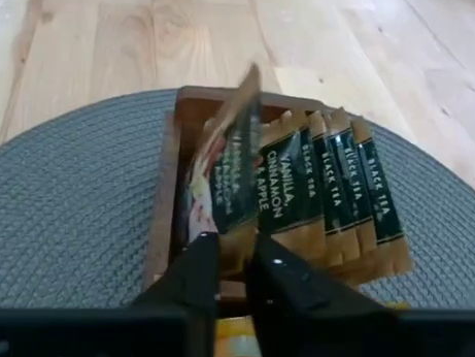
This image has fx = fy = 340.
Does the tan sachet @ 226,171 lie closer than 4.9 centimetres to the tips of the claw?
Yes.

